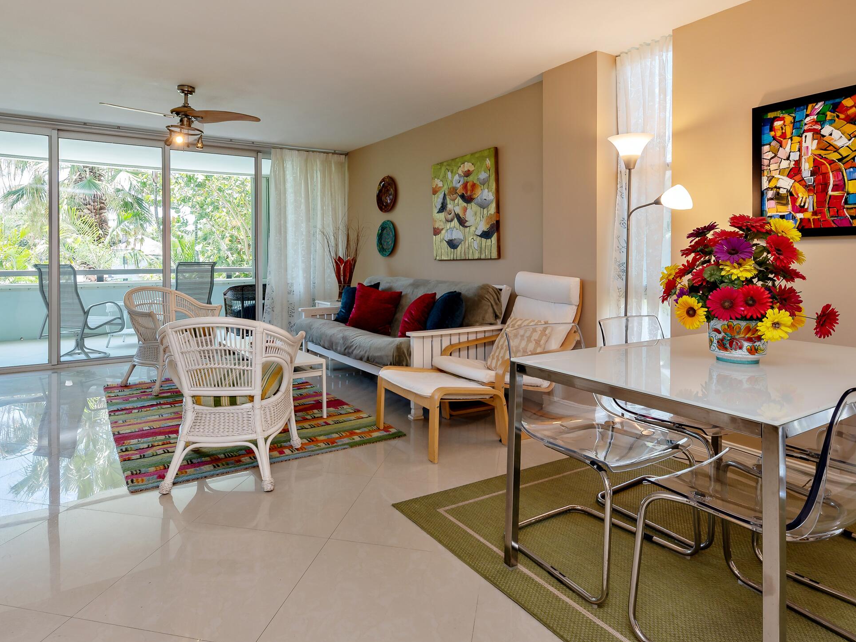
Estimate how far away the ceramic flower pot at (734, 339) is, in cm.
188.0
